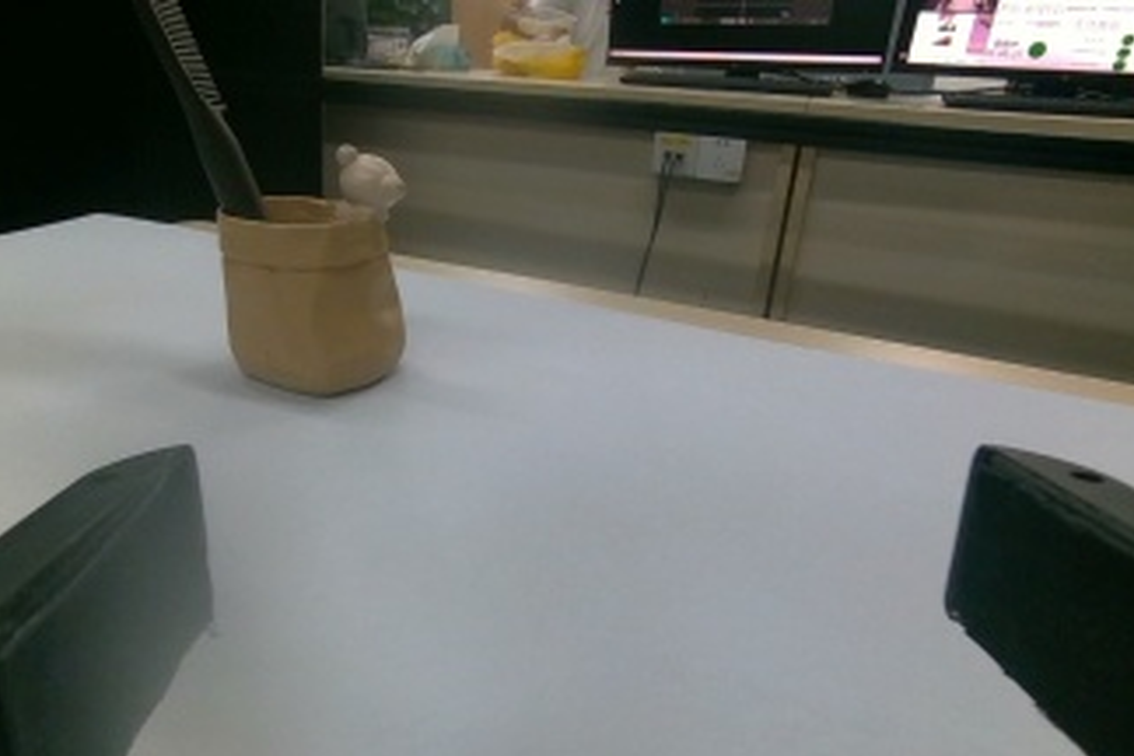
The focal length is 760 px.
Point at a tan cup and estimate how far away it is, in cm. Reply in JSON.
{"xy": [309, 271], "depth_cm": 32.6}
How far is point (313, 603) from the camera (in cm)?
22.5
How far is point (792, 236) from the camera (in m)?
1.438
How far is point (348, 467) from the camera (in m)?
0.296
